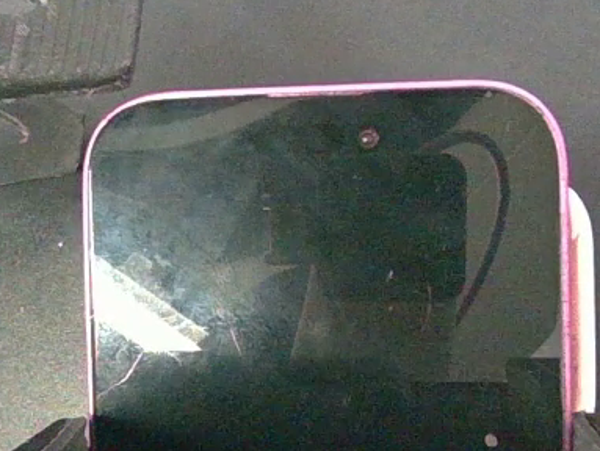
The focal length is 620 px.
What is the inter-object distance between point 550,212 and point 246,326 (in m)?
0.046

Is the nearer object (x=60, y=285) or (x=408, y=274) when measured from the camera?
(x=408, y=274)

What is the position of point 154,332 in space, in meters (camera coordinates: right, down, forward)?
(-0.022, 0.016, 0.091)

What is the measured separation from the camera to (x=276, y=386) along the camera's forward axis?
0.088 m

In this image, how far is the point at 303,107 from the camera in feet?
0.291

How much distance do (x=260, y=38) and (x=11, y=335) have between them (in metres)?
0.103

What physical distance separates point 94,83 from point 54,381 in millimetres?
89

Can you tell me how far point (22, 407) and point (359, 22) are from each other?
0.429 feet

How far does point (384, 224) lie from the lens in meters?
0.087

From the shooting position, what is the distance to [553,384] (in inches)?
3.28

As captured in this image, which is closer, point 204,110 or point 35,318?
point 204,110

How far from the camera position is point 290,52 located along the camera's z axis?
0.165m

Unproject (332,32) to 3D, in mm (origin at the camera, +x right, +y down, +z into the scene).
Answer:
(9, -51, 163)

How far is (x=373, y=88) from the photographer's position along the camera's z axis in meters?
0.087

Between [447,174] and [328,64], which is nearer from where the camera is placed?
[447,174]

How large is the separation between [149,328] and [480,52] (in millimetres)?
106

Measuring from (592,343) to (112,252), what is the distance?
0.093 metres

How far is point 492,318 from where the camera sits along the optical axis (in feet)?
0.278

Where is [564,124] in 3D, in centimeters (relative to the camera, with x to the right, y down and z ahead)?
(6.0, -2.3, 13.9)

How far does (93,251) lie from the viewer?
0.305 feet

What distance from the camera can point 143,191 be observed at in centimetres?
9.2
